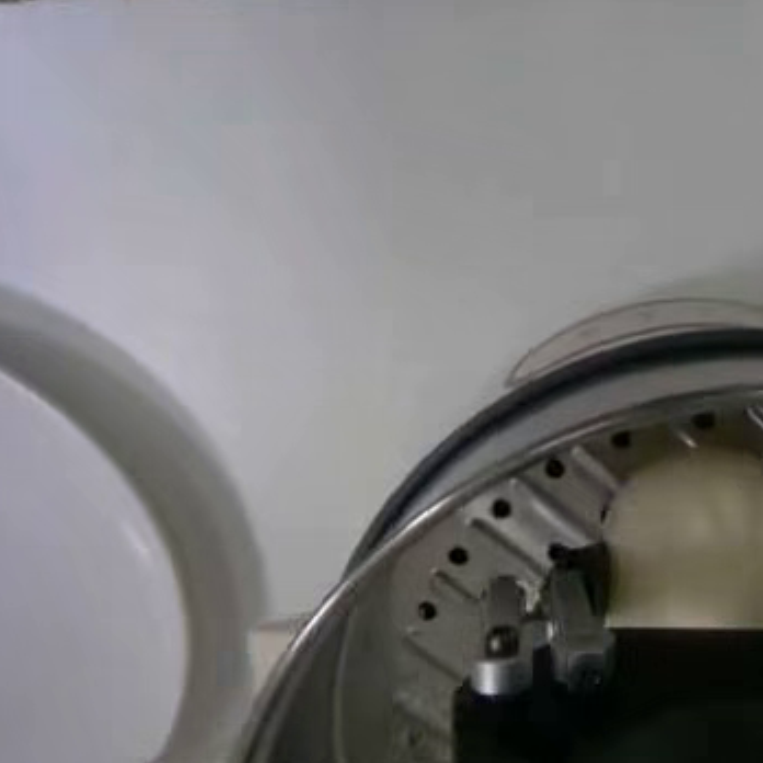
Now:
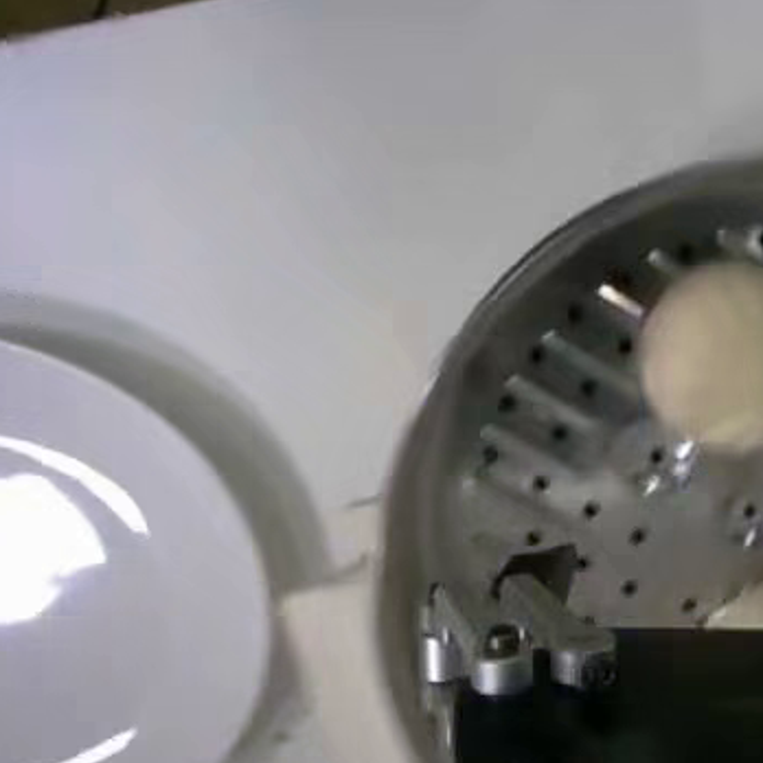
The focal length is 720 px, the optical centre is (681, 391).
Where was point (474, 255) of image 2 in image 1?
[482, 320]
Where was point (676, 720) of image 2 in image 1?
on the gripper
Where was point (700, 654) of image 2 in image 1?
on the gripper
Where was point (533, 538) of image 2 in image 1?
hidden
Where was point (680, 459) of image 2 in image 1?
hidden
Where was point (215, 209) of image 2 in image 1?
[205, 223]
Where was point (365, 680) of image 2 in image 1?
out of view
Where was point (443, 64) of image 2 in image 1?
[485, 104]
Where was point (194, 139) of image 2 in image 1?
[193, 142]
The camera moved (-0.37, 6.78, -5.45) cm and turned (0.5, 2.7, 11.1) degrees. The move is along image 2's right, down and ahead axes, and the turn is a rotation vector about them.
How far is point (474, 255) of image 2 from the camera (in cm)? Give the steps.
Same point in image 1: (482, 320)
Lens distortion: small
With the camera's turn undone = (482, 320) rotated by (-0.5, -2.7, -11.1) degrees = (436, 369)
Disparity in y = 369 - 255 = 114 px
Pixels from centre = 369 - 391 = -22 px
Depth = (focal length × move down - pixels from centre × move ahead) / disparity = (720 × 6.78 - (-22) × (-5.45)) / 114 = (4881.6 - 119.9) / 114 = 4761.7 / 114 = 41.8 cm
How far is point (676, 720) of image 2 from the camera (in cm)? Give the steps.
Same point in image 1: it moves with the camera, so can't triangulate
Depth by eye ≈ 13.4 cm
